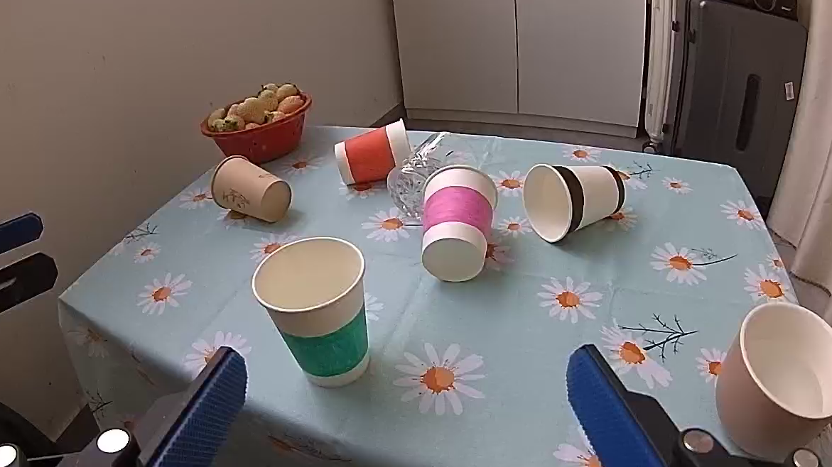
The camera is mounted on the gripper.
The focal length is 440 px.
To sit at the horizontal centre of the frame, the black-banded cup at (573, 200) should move left.
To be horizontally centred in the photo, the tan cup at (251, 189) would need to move right.
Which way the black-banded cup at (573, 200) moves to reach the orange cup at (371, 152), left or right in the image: left.
